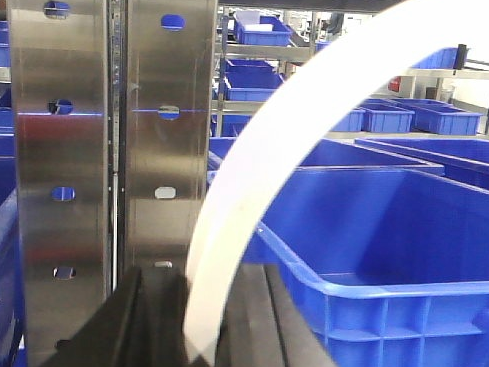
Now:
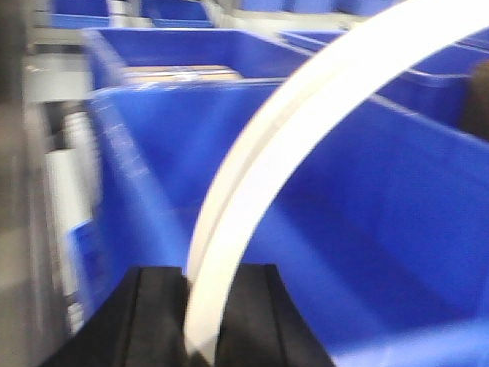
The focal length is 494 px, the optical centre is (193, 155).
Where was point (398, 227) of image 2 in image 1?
hidden
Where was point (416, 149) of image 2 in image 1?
[481, 216]
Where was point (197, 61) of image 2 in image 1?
hidden
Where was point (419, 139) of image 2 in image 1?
[482, 207]
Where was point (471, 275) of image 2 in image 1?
out of view
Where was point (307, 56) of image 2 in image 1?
[381, 153]
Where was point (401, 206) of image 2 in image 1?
[475, 270]
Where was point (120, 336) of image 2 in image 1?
on the gripper
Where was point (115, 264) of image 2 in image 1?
hidden
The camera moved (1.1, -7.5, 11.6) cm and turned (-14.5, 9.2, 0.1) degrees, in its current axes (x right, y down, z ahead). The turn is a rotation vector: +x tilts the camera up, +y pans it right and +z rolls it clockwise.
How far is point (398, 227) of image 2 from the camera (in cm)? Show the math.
In image 1: hidden, so can't triangulate
Depth ≈ 53.0 cm
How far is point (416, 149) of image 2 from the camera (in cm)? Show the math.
In image 1: (481, 216)
Lens distortion: small
Corrected for the turn = (481, 216) rotated by (14.5, -9.2, -0.1) degrees = (383, 90)
Shift in y = 90 - 149 = -59 px
Pixels from centre = 90 - 155 = -65 px
Depth = (focal length × move down - pixels from centre × move ahead) / shift = (494 × (-7.5) - (-65) × 11.6) / (-59) = (-3705 - (-754)) / (-59) = -2951 / (-59) = 50.0 cm
